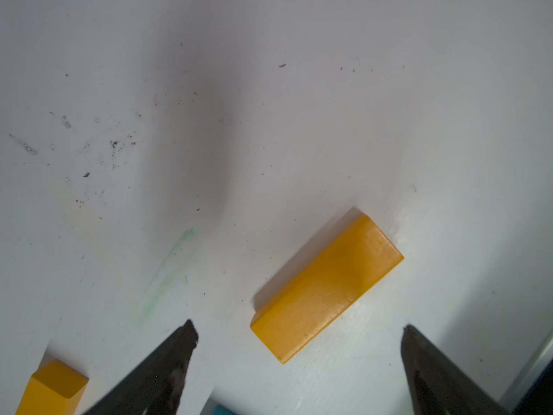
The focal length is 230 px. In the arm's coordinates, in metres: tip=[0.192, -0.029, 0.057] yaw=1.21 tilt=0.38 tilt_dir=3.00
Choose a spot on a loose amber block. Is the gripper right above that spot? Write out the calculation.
Loose amber block: pixel (326, 287)
Going straight down, the gripper lands at: (298, 291)
Error right in the image ≈ 0.016 m
Error up in the image ≈ 0.003 m
Image right, in the arm's axes = (cos(yaw), sin(yaw)) = (cos(1.21), sin(1.21)) = (0.353, 0.936)
Image up, in the arm's axes = (-sin(yaw), cos(yaw)) = (-0.936, 0.353)
Move = error right × image right + error up × image up = 0.016 × (0.353, 0.936) + 0.003 × (-0.936, 0.353) = (0.003, 0.016) m
Target = tip + move = (0.192, -0.029) + (0.003, 0.016) = (0.195, -0.013) m
Distance to move = √(0.003² + 0.016²) = 0.016 m
Lined up (within 0.02 m)? 0.016 < 0.02, so yes
